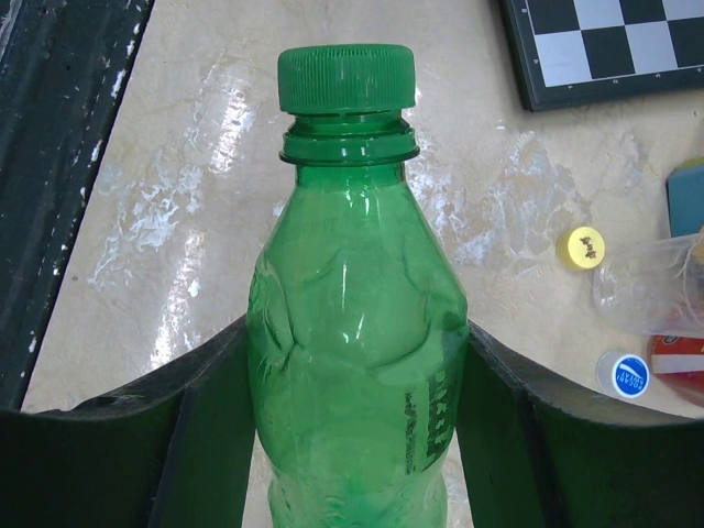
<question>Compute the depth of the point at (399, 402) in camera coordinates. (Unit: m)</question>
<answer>0.099</answer>
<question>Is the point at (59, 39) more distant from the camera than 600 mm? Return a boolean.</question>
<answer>false</answer>
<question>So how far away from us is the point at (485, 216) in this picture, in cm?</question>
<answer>29.2</answer>
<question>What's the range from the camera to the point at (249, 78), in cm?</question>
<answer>27.1</answer>
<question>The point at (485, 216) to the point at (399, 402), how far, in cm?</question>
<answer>21.8</answer>
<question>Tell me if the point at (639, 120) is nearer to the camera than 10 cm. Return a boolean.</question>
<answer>false</answer>
